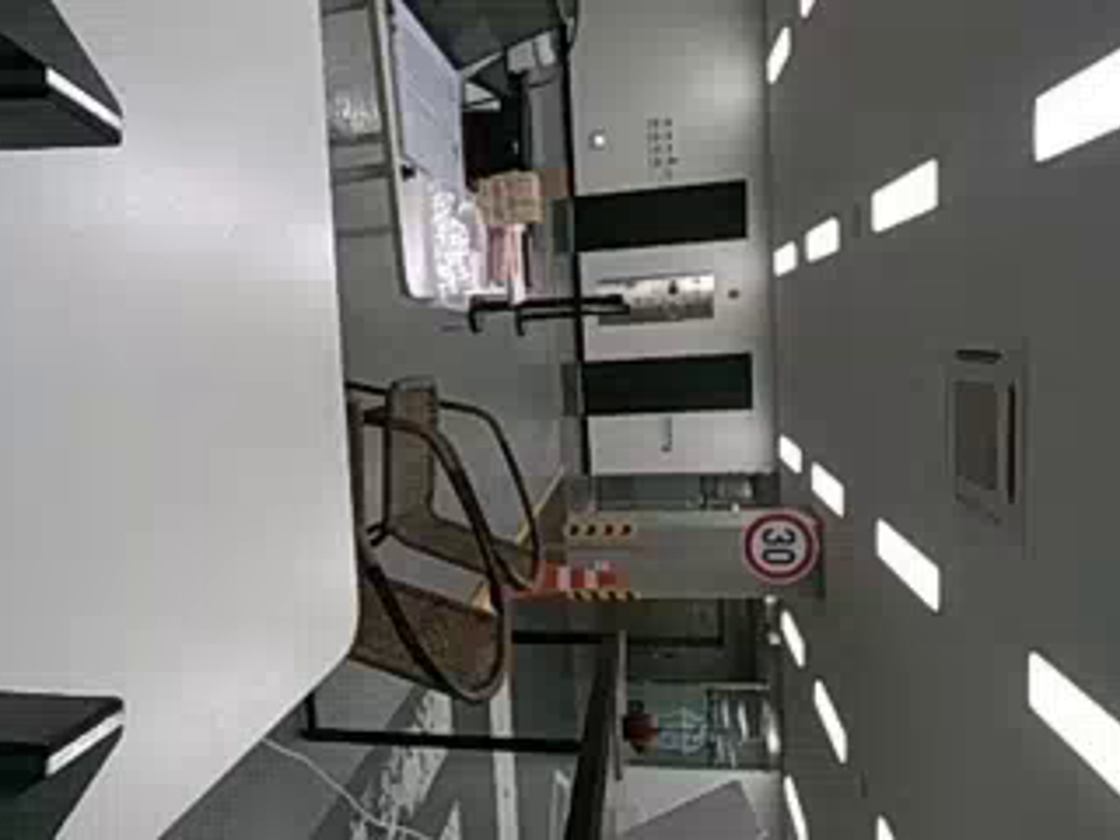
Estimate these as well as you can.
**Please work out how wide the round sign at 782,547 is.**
0.42 m

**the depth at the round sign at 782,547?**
4.65 m

